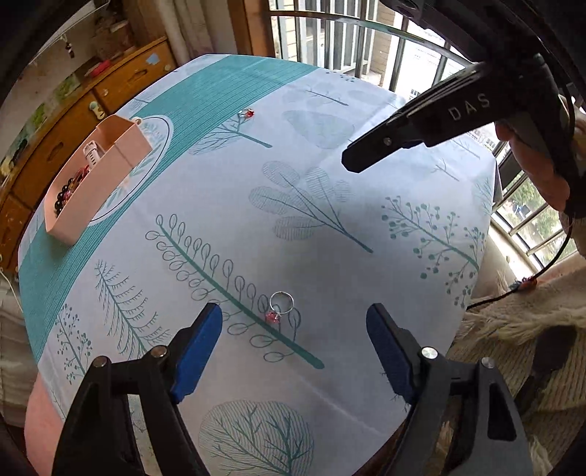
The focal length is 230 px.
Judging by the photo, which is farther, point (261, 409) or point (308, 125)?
point (308, 125)

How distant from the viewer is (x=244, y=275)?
0.16m

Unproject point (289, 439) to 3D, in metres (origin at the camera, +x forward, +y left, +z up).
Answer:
(0.116, 0.001, -0.135)

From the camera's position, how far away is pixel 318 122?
224 millimetres

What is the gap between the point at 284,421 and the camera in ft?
0.40

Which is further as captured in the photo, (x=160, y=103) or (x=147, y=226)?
(x=160, y=103)

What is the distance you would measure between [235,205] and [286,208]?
45 mm

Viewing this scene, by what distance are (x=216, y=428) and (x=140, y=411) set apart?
0.07m

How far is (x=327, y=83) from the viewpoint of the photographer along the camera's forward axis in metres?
0.26

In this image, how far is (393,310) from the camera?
147 millimetres

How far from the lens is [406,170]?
0.19 metres

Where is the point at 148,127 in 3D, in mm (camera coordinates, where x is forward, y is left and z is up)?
(257, 218, 184)

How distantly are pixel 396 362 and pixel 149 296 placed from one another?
0.604 feet

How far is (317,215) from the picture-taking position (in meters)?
0.18

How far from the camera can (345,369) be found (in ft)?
0.44

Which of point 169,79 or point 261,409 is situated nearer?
point 261,409

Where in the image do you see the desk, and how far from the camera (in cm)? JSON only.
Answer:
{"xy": [330, 227], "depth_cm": 17.4}

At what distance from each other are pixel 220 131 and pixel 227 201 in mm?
108
